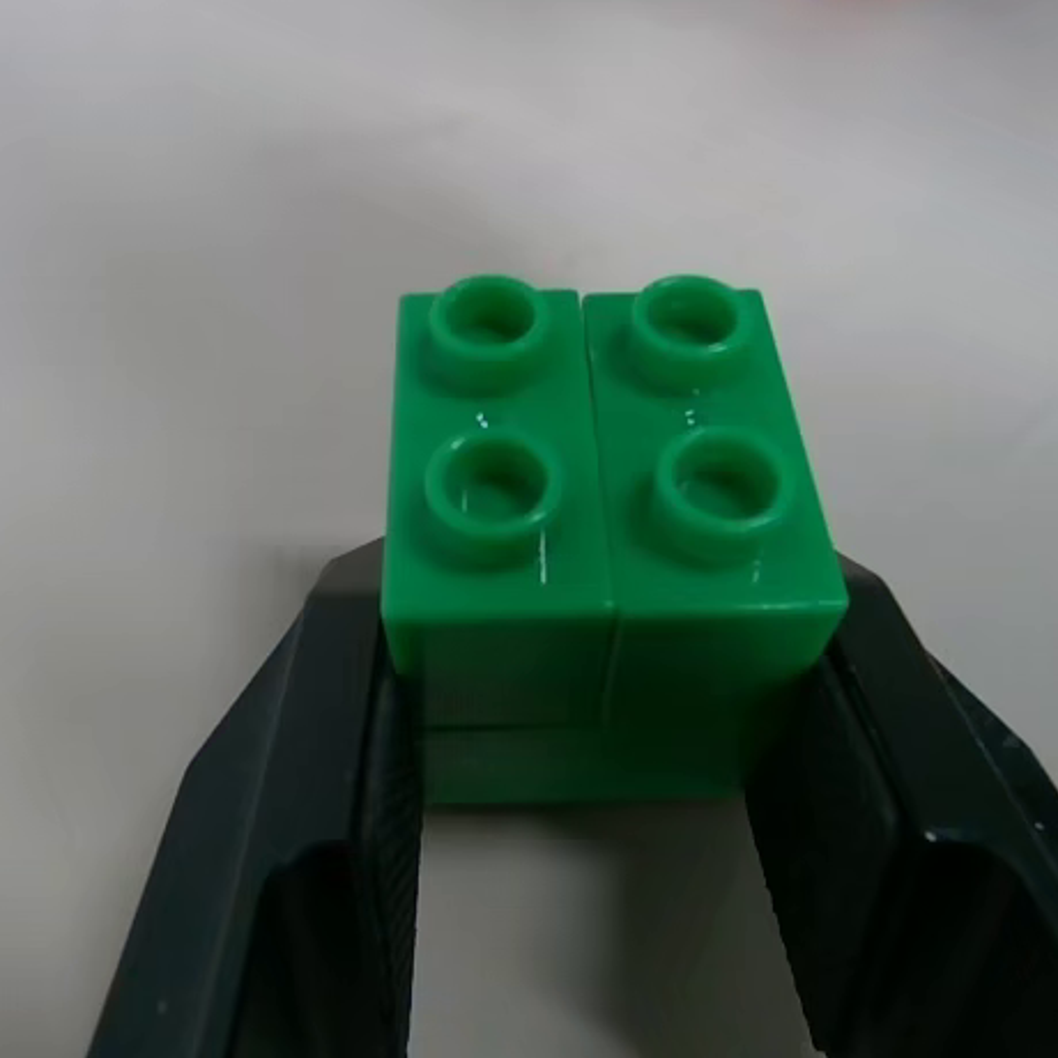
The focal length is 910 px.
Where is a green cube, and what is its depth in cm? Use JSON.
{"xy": [495, 589], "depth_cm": 6.5}
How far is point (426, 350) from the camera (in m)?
0.079
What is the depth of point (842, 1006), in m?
0.067
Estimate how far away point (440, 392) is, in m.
0.077
